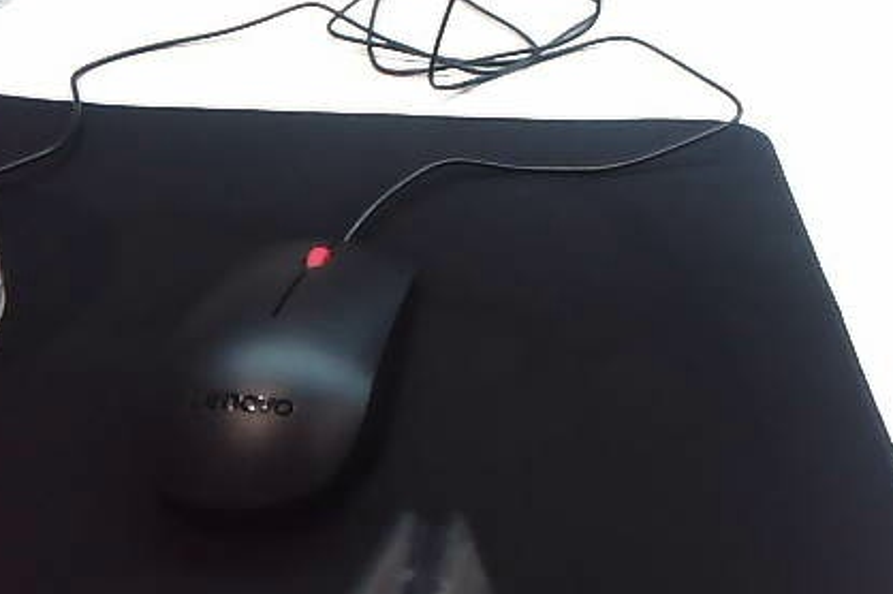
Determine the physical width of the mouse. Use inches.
2.3
